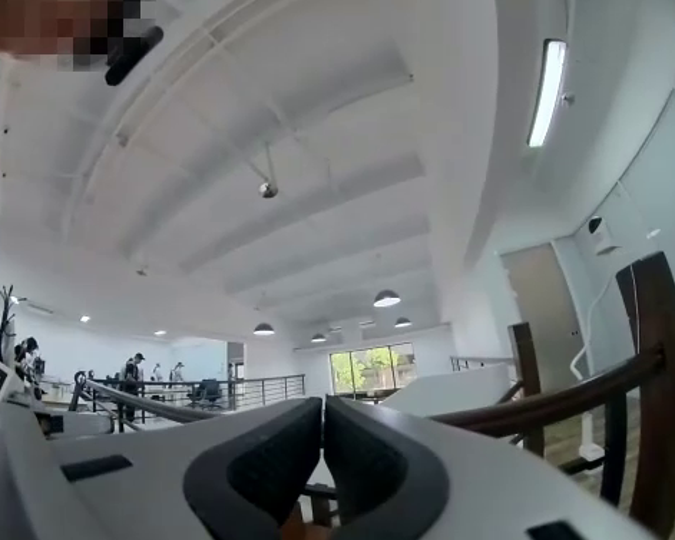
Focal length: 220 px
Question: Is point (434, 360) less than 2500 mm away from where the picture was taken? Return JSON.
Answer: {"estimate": false}

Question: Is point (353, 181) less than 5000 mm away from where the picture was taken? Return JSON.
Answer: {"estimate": true}

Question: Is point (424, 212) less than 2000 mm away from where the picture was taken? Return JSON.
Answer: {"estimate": false}

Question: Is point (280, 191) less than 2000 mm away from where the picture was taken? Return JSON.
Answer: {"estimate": false}

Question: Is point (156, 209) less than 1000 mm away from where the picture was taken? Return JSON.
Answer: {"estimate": false}

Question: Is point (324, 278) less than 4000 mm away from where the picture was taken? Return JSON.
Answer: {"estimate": false}

